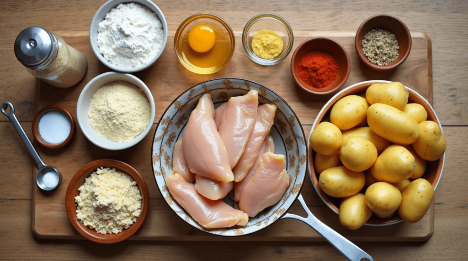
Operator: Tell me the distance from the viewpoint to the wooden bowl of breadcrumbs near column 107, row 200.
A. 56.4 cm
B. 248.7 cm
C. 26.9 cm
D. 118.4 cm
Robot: A. 56.4 cm
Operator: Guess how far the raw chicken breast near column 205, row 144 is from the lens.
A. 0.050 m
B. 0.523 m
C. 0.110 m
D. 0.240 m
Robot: B. 0.523 m
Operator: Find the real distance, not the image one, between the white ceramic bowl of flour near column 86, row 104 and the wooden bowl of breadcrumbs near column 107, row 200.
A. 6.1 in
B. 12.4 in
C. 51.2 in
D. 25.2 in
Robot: A. 6.1 in
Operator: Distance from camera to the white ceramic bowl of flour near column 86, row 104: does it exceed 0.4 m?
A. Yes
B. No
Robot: A. Yes
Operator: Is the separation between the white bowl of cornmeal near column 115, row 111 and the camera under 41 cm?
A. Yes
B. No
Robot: B. No
